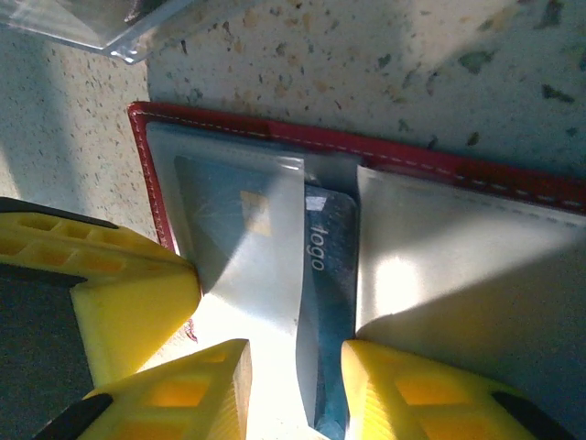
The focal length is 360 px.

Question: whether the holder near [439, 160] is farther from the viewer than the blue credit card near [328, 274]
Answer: no

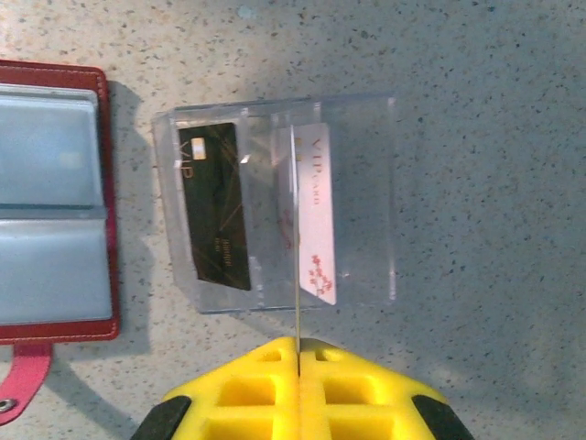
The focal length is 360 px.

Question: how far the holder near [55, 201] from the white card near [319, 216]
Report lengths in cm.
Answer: 14.5 centimeters

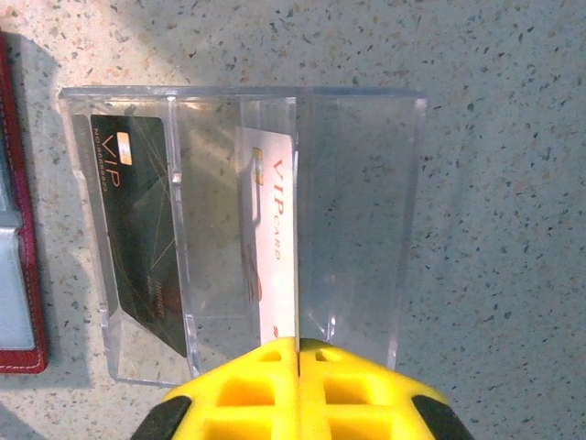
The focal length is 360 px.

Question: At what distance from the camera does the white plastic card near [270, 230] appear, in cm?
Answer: 10.4 centimeters

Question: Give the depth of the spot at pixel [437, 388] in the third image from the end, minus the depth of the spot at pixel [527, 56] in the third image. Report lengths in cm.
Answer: -7.9 centimeters

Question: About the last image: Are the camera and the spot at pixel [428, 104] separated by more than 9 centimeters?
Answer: yes

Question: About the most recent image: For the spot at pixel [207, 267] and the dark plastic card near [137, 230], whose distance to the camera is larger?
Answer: the spot at pixel [207, 267]

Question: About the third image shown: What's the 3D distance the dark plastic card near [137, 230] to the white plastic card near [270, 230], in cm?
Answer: 5.2 centimeters

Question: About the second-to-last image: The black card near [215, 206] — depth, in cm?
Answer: 18.5 centimeters

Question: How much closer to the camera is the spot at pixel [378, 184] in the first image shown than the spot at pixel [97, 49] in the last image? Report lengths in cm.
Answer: 7.2 centimeters

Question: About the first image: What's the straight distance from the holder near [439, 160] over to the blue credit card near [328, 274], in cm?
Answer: 3.5 centimeters

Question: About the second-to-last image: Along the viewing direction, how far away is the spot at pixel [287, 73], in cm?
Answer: 21.1 centimeters

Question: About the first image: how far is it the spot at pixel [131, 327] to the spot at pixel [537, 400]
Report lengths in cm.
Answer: 9.5 centimeters

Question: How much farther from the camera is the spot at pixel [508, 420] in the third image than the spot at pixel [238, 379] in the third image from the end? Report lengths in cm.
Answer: 13.6 centimeters

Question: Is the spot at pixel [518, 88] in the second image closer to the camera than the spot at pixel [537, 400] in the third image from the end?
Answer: no

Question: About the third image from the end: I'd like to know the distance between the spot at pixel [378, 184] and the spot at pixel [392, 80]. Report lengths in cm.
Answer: 1.8 centimeters

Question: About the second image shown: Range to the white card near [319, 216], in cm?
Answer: 16.8 centimeters

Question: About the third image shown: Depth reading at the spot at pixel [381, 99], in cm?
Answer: 15.0 centimeters

